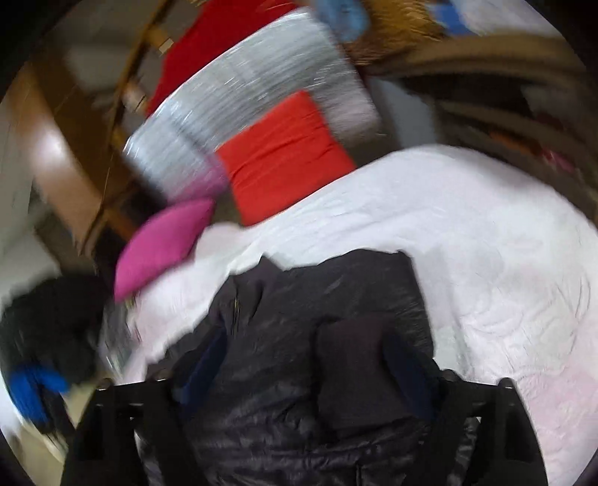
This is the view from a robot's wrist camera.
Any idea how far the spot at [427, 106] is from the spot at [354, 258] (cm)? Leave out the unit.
84.3
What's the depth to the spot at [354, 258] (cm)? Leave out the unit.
28.0
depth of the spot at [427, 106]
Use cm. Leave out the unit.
65.8
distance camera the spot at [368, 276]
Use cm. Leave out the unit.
22.3
